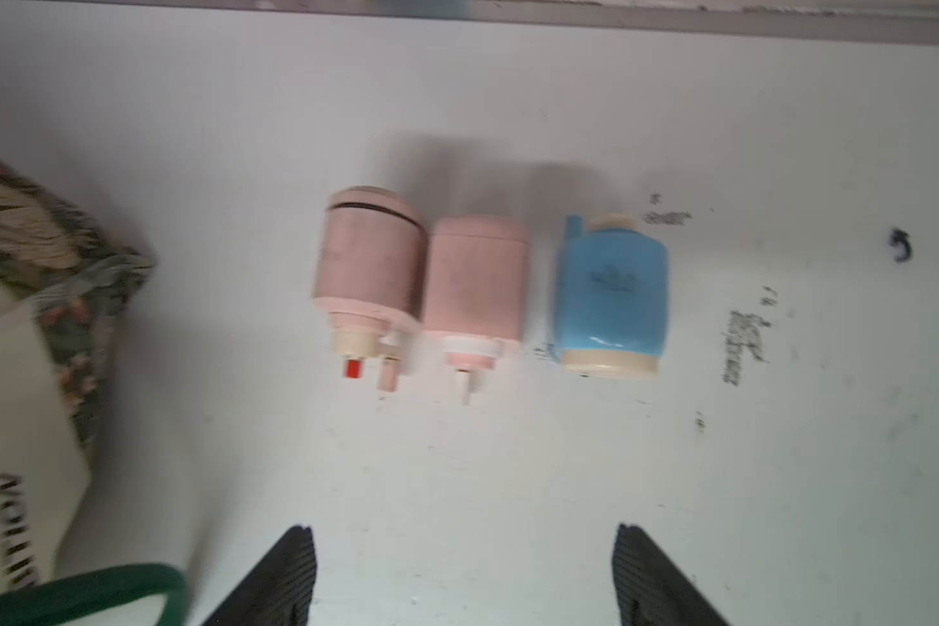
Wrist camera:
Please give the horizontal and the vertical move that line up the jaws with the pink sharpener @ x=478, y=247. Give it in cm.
0.6 centimeters to the right, then 1.1 centimeters up

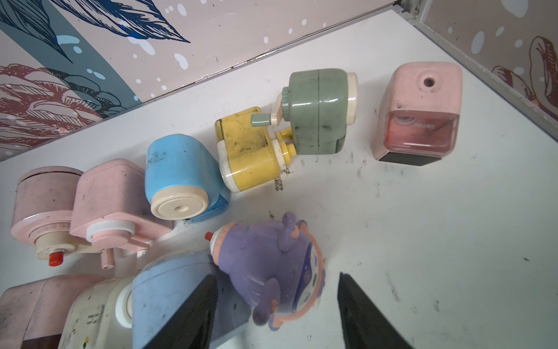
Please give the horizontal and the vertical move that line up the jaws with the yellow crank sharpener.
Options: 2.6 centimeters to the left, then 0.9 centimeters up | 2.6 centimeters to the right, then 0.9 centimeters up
2.6 centimeters to the left, then 0.9 centimeters up

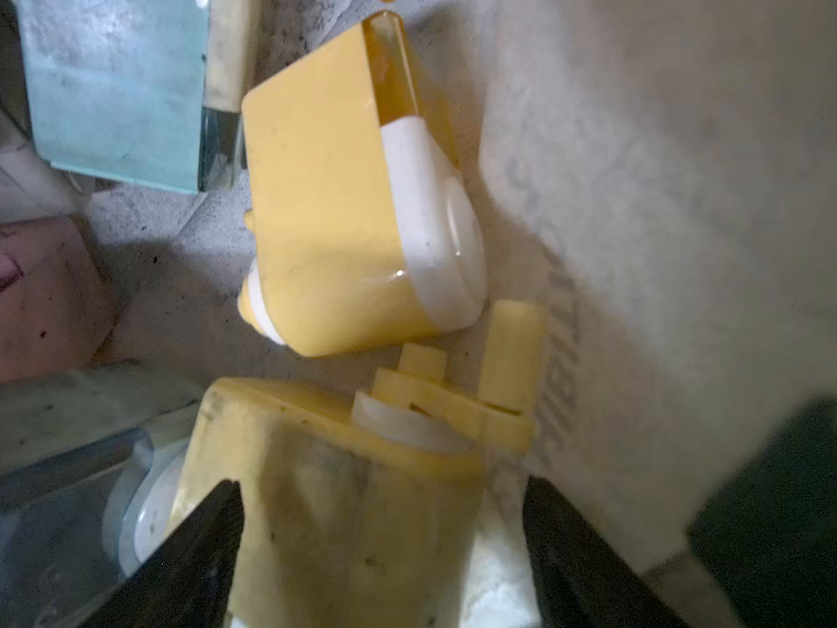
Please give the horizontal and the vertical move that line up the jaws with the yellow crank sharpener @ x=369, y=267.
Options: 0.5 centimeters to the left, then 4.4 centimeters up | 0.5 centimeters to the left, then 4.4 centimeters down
0.5 centimeters to the left, then 4.4 centimeters up

